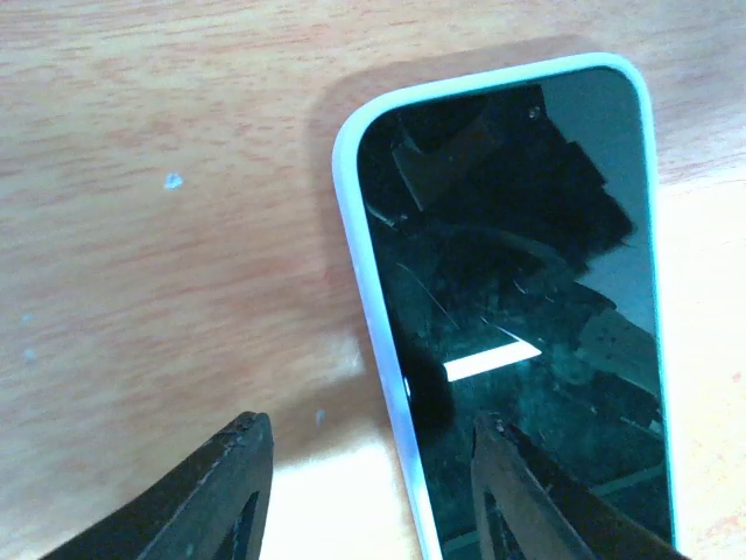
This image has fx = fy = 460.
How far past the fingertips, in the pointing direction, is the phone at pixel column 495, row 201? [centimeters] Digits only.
2.6
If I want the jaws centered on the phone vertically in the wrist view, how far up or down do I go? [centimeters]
4.3 up
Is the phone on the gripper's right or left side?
right
